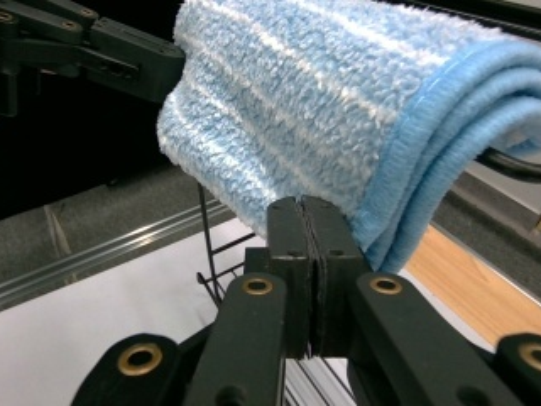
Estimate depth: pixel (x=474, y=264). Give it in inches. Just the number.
16.5
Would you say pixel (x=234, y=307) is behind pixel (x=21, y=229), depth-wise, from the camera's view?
no
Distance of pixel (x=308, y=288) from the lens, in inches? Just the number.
3.1
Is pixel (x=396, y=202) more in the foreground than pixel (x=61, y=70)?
yes
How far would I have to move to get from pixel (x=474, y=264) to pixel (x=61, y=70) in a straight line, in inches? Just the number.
17.1
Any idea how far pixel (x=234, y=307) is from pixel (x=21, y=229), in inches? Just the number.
59.8
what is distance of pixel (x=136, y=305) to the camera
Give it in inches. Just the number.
14.1
